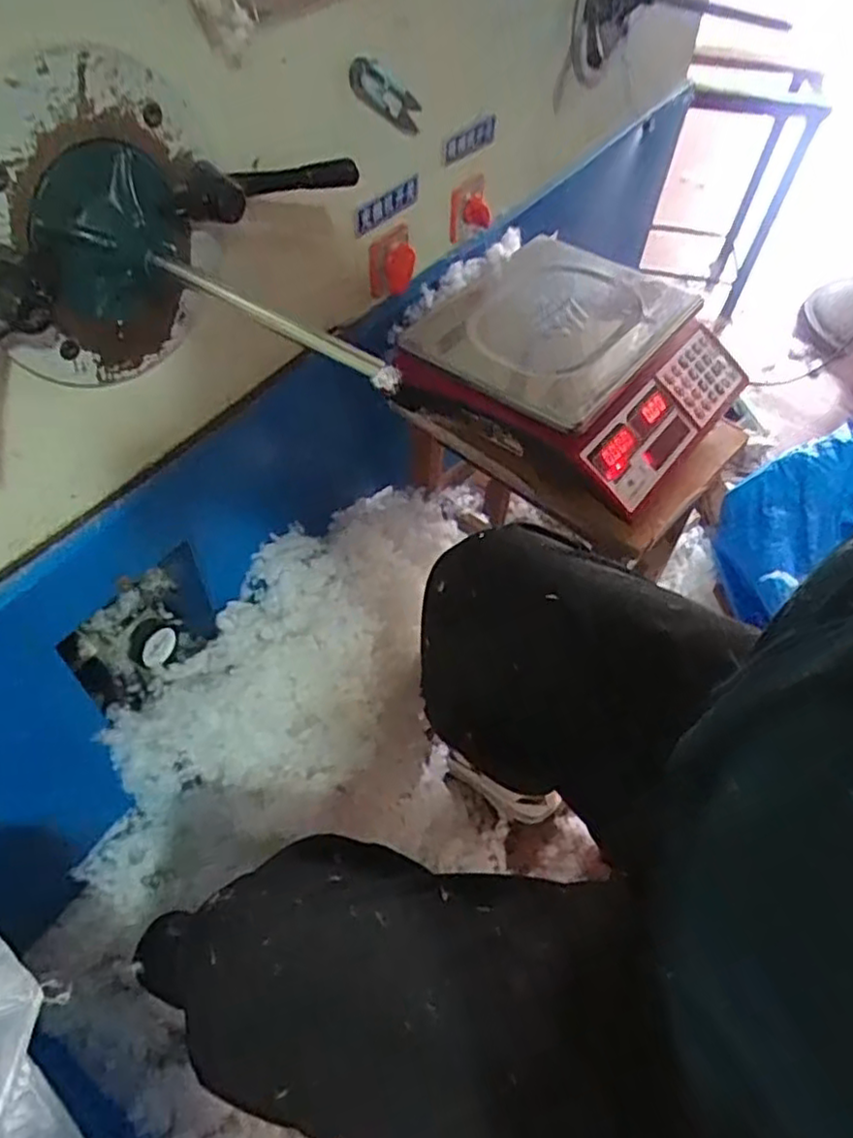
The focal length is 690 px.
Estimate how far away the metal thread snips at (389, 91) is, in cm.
63.0
